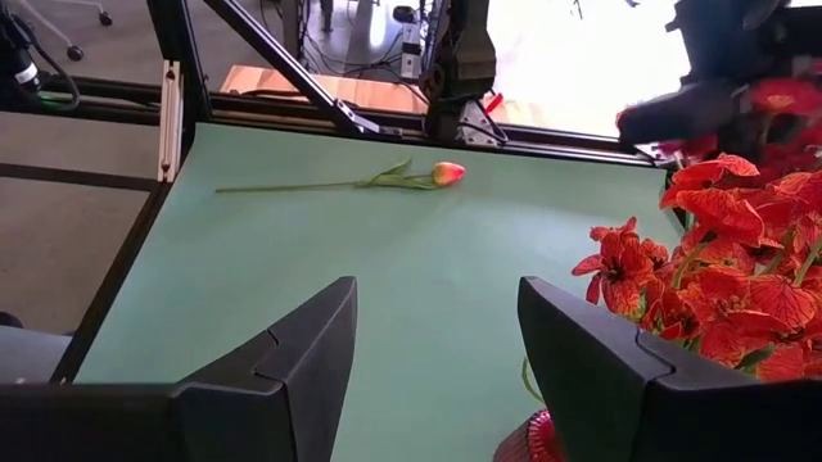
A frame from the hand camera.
<question>Would the thin stem at column 817, row 244 lead if the red vase at column 529, row 444 and the thin stem at column 817, row 244 got reeled in toward the camera together?
a) no
b) yes</question>
<answer>b) yes</answer>
<question>To stop the red vase at column 529, row 444 from being pushed sideways into the thin stem at column 817, row 244, which side of the red vase at column 529, row 444 should a stopper go on, left or right, as the camera sees it?
a) right
b) left</question>
<answer>a) right</answer>
<question>A tight bounding box around the thin stem at column 817, row 244 must grow to also include the red vase at column 529, row 444. Which side edge has to be pushed outward, the right or left one?
a) left
b) right</question>
<answer>a) left</answer>
<question>If a lamp at the camera lit two equally pale objects, which would get less light, the red vase at column 529, row 444 or the thin stem at column 817, row 244?
a) the red vase
b) the thin stem</question>
<answer>a) the red vase</answer>
